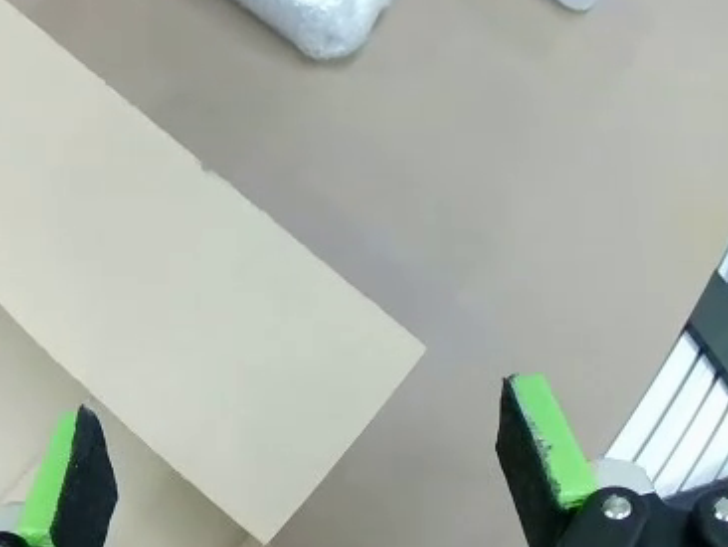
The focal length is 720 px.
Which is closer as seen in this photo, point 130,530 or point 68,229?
point 68,229

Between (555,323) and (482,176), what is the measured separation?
111 millimetres

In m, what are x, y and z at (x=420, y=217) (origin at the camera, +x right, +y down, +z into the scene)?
(0.038, -0.036, 0.471)

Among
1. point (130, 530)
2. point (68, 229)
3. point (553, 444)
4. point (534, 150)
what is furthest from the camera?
point (534, 150)

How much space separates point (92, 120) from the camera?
34.3 centimetres

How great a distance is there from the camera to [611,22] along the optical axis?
1.720 feet

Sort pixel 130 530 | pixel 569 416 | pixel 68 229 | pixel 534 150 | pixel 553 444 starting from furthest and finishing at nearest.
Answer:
pixel 534 150 > pixel 569 416 > pixel 130 530 > pixel 68 229 > pixel 553 444

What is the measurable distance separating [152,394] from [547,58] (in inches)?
14.54

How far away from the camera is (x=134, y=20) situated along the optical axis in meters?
0.468

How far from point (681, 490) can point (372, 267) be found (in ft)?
1.296

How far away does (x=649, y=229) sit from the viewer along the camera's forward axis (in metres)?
0.495

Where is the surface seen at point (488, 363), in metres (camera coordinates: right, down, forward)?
(0.081, 0.058, 0.460)

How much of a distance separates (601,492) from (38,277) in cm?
29.5

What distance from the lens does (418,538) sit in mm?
433

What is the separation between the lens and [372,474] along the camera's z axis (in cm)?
43.6

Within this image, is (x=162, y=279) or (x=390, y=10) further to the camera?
(x=390, y=10)

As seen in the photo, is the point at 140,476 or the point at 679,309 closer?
the point at 140,476

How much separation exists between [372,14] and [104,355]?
284 mm

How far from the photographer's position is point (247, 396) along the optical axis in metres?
0.330

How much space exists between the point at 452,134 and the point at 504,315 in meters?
0.127

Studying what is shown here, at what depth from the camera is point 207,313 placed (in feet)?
1.097

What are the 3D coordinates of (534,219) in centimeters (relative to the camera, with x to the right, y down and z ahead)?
(11.7, -3.5, 48.3)

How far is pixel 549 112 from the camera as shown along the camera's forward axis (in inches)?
19.68
